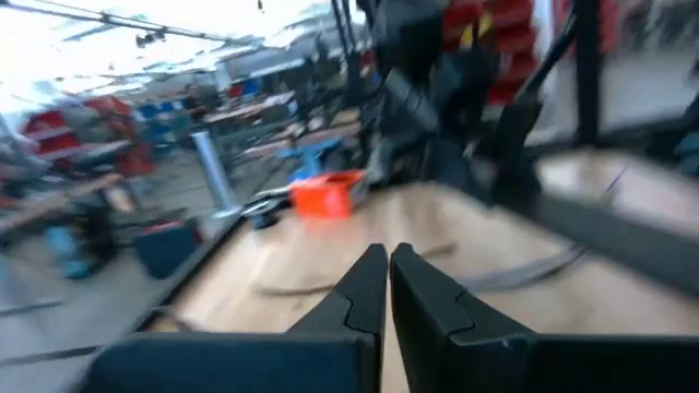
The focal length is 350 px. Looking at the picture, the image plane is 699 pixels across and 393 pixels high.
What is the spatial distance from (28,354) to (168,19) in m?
3.649

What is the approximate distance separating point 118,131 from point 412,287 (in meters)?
4.816

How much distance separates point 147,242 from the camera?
2683mm

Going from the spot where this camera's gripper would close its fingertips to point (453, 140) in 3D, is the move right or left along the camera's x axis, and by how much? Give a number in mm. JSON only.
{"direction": "right", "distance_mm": 88}

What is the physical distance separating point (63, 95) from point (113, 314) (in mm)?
2841

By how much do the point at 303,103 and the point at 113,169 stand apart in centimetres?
228.2

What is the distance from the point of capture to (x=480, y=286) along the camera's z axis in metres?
0.380

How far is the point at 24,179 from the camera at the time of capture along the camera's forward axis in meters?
3.182

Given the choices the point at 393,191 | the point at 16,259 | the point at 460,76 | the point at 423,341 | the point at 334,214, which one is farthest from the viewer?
the point at 16,259

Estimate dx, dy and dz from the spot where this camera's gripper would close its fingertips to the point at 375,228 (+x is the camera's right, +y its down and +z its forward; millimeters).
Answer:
(28, 28, 472)

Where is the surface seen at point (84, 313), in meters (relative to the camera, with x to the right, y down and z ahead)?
(-1.917, 0.818, 2.511)

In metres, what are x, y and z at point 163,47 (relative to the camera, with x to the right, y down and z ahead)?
(-2.264, -1.830, 4.213)

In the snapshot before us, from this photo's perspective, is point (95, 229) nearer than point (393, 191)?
No

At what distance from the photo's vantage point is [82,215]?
327.9 centimetres

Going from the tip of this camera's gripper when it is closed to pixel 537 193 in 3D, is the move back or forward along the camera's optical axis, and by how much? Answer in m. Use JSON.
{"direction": "forward", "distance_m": 0.183}

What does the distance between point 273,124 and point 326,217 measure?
3.241 m

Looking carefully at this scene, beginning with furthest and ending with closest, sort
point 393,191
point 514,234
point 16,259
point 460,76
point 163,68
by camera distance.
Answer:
point 163,68 > point 16,259 > point 393,191 > point 514,234 > point 460,76

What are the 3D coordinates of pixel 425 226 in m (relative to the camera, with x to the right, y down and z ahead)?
(0.113, 0.041, 0.546)

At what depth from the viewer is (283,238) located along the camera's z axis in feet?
2.091

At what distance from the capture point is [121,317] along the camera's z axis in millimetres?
2330

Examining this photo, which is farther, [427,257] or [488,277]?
[427,257]

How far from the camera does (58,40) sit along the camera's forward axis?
3.794 m

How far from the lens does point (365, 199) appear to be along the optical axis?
695 mm

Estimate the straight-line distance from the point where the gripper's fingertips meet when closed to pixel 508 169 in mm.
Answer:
263

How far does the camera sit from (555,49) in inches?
25.36

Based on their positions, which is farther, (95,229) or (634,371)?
(95,229)

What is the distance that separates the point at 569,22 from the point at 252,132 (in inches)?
135.81
